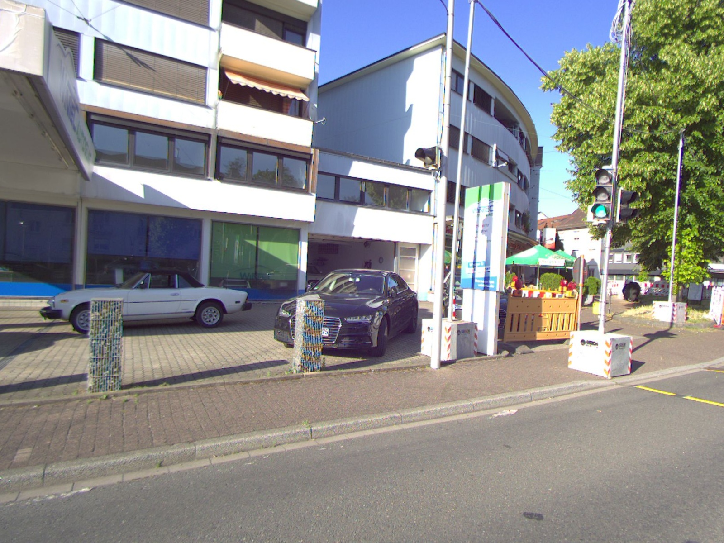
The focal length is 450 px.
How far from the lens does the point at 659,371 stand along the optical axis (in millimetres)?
7300

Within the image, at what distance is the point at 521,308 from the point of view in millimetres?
9244

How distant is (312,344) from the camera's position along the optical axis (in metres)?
6.24

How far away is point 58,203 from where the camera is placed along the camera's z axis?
1455cm

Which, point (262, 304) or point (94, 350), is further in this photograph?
point (262, 304)

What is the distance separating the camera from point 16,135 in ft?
34.7

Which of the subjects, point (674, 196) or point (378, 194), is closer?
point (674, 196)

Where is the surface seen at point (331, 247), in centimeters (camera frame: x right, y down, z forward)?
(-178, -138, 2651)

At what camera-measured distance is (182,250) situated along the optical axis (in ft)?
53.1

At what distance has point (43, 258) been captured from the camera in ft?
47.2

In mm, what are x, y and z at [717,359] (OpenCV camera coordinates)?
(7347, 1739, 8713)

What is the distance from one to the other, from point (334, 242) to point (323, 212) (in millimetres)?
7911

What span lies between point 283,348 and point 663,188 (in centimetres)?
1492

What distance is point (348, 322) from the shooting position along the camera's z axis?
710cm

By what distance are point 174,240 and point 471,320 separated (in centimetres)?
1200

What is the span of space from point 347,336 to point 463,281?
9.11ft

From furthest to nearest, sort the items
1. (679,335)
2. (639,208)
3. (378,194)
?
(378,194) → (639,208) → (679,335)

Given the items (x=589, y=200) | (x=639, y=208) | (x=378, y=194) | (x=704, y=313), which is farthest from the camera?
(x=378, y=194)

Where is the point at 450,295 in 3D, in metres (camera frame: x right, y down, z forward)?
(1.84, 0.48, 9.07)

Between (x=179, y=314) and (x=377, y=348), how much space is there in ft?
16.9

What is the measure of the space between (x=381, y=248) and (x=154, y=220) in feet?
36.3

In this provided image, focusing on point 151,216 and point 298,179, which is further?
point 298,179

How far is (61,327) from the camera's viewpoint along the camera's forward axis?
965cm
